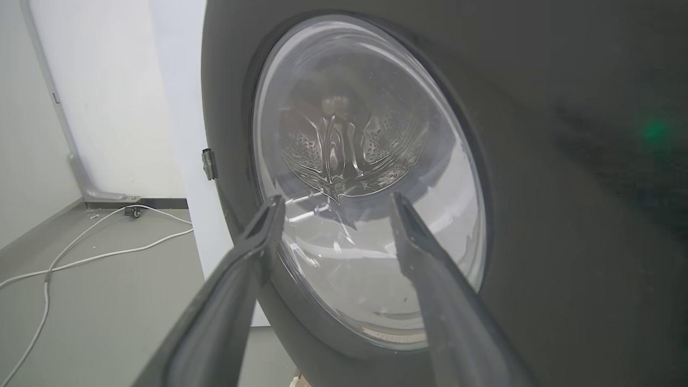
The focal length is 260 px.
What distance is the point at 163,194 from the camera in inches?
42.74

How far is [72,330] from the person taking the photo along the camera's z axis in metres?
0.608

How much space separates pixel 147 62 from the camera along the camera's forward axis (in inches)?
33.54

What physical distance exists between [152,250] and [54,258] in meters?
0.306

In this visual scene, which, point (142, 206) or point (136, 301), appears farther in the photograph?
point (142, 206)

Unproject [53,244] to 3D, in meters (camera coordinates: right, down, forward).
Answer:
(-1.016, 0.211, 0.871)

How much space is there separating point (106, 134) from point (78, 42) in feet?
1.021

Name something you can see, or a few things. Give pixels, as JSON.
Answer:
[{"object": "door", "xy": [564, 242]}]

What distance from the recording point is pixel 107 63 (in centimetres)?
84.3

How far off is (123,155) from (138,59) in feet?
1.238

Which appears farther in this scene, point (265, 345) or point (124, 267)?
point (124, 267)

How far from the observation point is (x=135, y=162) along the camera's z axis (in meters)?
1.011

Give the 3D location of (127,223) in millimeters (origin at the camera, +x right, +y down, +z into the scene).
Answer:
(-845, 153, 1013)

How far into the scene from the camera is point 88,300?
0.691 meters

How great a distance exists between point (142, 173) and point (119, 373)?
2.450 feet

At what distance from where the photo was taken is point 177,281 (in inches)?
30.28

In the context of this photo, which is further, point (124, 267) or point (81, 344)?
point (124, 267)

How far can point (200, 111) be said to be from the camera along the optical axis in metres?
0.390
